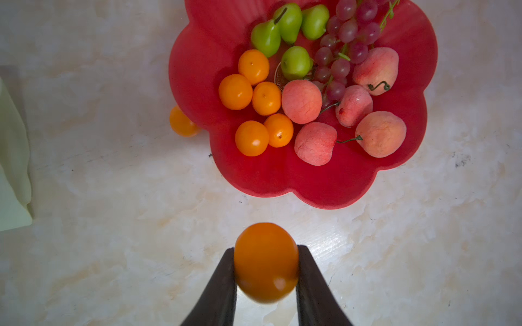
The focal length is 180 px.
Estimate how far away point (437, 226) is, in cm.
24.1
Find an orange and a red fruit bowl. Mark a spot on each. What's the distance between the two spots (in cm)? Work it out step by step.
Orange: pixel (234, 91), depth ~ 17.2 cm
Red fruit bowl: pixel (211, 43), depth ~ 16.8 cm
Gap in the image plane ~ 4.5 cm
Depth gap = 17.2 - 16.8 = 0.4 cm
Total distance = sqrt(gap in the image plane**2 + depth gap**2) = sqrt(4.5**2 + 0.4**2) = 4.5 cm
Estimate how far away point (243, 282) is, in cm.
7.9
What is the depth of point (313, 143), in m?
0.177
